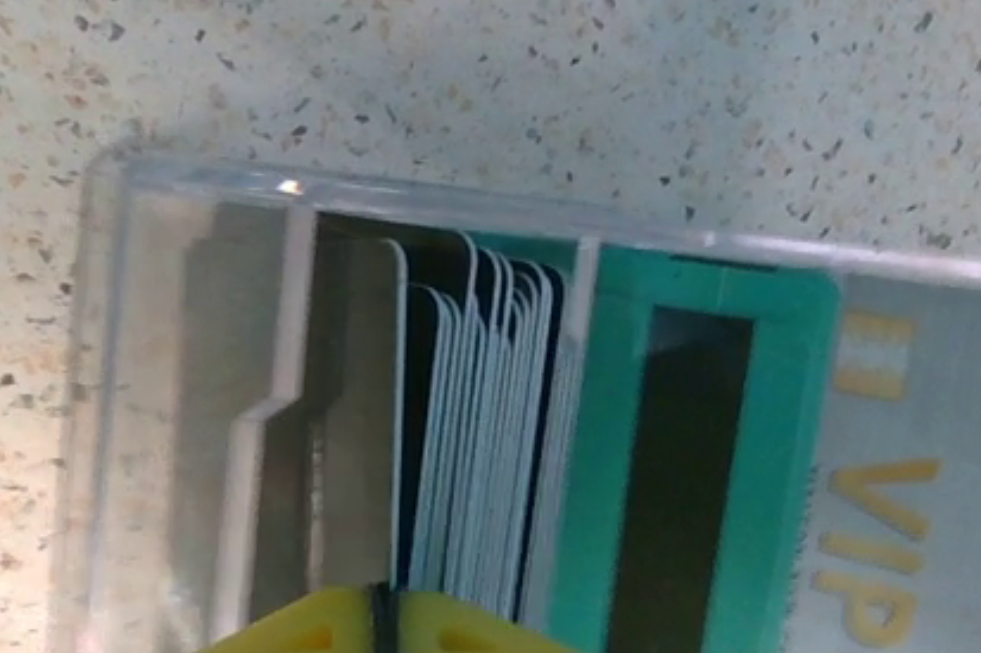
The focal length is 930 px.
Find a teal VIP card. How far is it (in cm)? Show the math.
Position in the image: (680, 478)
Opposite edges: (570, 462), (805, 501)
Size in pixels = √((805 − 570)² + (501 − 462)²) = 238 px
Physical size ≈ 2.9 cm
Depth = focal length × physical size ÷ size in pixels = 930 × 2.9 ÷ 238 = 11.3 cm
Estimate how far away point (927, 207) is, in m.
0.199
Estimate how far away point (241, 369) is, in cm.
14.6
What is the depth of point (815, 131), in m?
0.184
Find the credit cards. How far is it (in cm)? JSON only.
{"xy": [478, 407], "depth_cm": 10.6}
